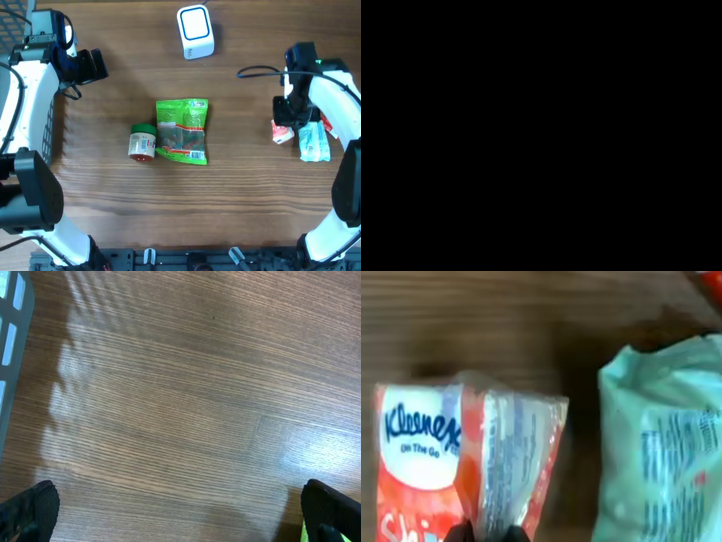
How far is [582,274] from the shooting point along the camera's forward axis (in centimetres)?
12.4

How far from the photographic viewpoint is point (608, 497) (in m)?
0.13

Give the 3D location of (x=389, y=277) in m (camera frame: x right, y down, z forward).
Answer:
(-0.043, -0.037, 0.114)

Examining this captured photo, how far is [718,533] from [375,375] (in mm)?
113

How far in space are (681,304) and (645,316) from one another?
11 mm

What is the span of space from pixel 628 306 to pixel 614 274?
0.01 m

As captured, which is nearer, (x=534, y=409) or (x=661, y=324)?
(x=534, y=409)

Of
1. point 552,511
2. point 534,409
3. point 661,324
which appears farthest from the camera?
point 552,511

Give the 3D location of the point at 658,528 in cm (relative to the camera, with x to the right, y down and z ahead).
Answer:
(3.2, 3.4, 12.2)

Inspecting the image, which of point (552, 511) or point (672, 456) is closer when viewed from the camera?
point (672, 456)

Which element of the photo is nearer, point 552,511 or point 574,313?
point 574,313

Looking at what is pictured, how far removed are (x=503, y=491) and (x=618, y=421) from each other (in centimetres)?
4.1

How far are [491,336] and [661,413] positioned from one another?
53 mm

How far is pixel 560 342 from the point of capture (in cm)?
13.2

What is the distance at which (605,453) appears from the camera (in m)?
0.12

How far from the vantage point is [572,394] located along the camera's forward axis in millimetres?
141

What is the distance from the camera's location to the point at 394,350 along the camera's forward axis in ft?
0.41

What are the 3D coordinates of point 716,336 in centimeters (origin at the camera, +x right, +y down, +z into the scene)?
(4.8, -1.9, 12.1)

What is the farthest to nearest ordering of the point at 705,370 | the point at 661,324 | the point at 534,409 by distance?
1. the point at 661,324
2. the point at 705,370
3. the point at 534,409

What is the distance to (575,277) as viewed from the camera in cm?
12.4

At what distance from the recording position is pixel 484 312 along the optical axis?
123 millimetres

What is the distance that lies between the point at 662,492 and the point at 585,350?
4.8 cm

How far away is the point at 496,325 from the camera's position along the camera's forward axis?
126 millimetres
